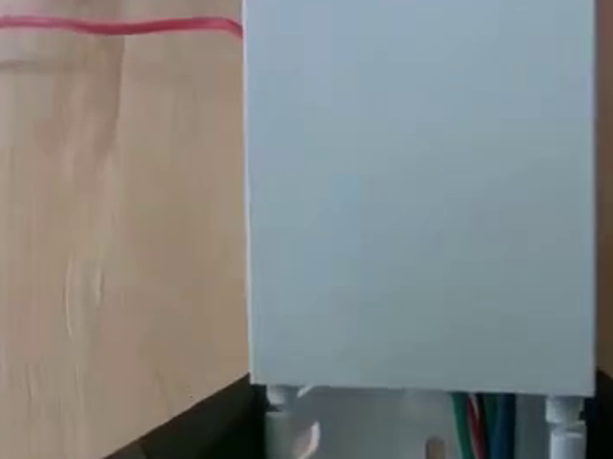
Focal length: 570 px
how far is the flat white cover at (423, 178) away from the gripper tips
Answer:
4.6 centimeters
